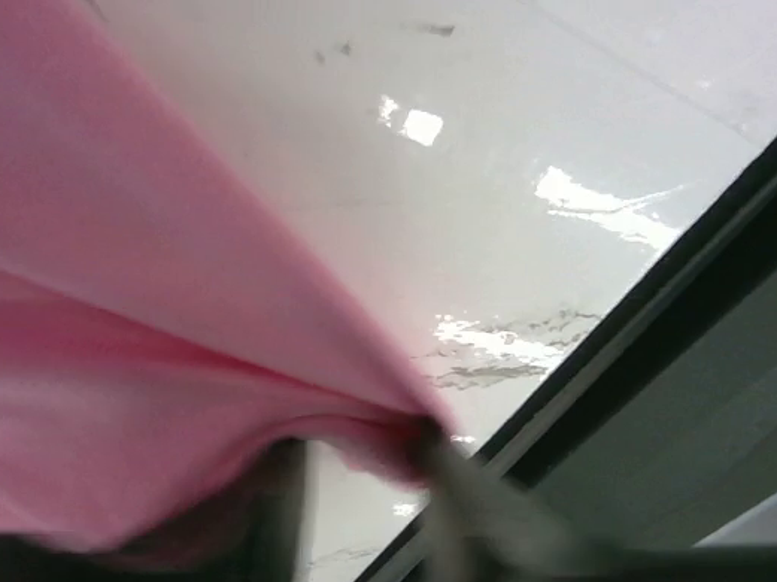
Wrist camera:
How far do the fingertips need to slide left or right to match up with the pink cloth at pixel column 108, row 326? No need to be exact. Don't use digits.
two inches to the left

